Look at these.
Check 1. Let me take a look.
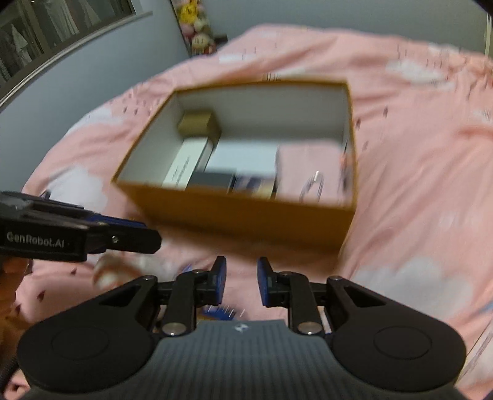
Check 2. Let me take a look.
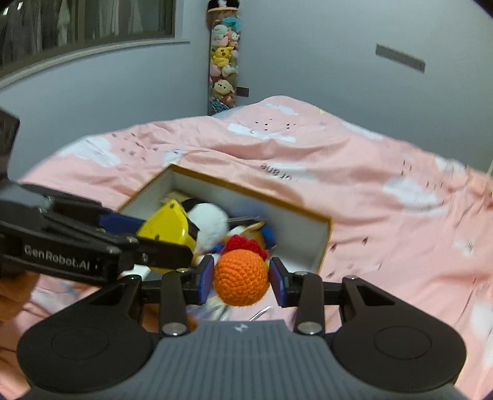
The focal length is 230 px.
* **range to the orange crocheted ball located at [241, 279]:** 4.8 inches
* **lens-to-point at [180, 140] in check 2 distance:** 24.5 inches
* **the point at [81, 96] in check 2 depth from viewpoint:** 39.5 inches
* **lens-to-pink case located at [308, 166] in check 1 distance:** 10.9 inches
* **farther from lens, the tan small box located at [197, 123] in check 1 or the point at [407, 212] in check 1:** the tan small box located at [197, 123] in check 1
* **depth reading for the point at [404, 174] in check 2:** 21.3 inches
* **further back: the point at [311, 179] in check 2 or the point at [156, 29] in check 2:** the point at [156, 29] in check 2
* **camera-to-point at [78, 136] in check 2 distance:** 43.5 inches
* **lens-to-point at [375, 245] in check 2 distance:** 15.7 inches
